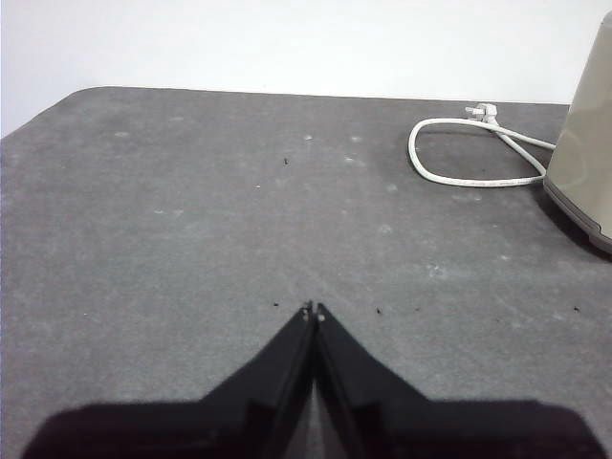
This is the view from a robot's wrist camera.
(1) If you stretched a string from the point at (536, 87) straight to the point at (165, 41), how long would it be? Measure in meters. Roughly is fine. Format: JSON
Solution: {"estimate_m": 0.63}
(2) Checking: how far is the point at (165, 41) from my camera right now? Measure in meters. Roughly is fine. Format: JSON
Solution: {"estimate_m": 0.69}
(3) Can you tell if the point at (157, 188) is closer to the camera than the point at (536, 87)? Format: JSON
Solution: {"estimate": true}
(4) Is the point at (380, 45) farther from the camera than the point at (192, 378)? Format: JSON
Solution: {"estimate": true}
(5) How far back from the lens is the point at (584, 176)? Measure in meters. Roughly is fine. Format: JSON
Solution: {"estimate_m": 0.38}
